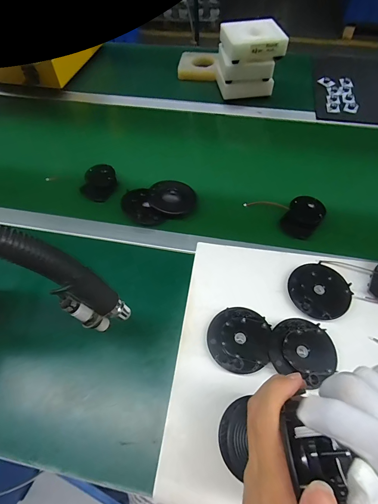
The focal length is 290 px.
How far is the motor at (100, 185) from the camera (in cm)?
60.7
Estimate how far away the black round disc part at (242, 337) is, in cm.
43.2
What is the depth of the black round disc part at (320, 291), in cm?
47.1
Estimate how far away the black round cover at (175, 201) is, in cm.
58.4
